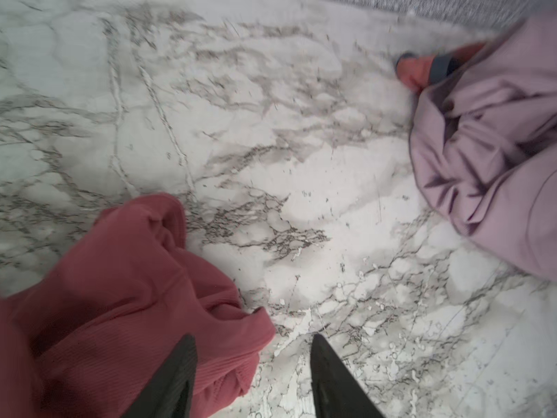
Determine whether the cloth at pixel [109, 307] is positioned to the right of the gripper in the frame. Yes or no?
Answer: No
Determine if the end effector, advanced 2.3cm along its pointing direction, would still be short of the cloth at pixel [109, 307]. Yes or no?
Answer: Yes
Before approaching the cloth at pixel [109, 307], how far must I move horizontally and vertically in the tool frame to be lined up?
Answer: 8.8cm left / 2.8cm down
